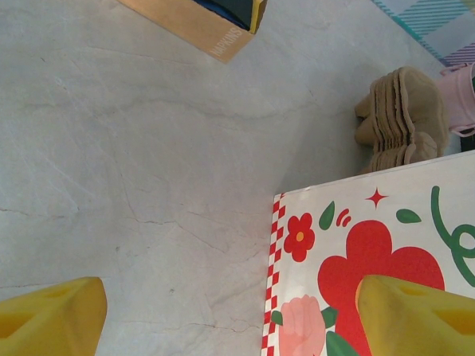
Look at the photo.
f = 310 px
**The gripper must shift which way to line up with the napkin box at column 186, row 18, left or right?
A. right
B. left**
B

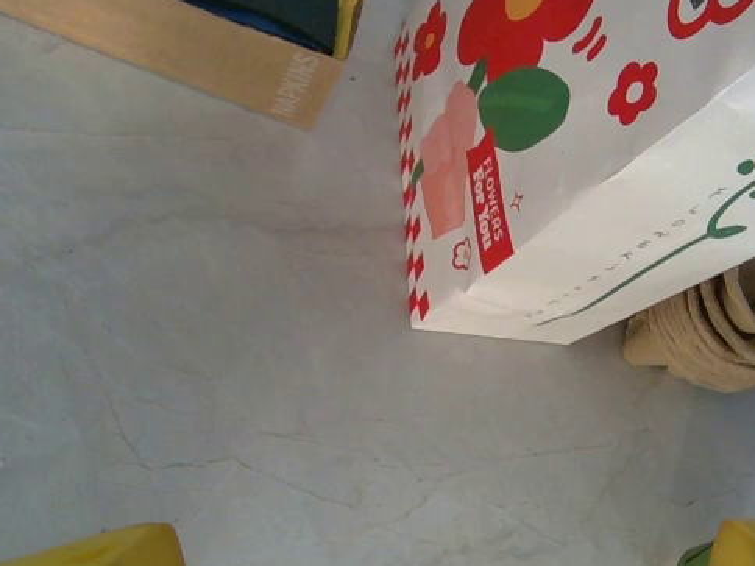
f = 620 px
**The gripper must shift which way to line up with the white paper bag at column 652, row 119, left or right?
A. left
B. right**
B

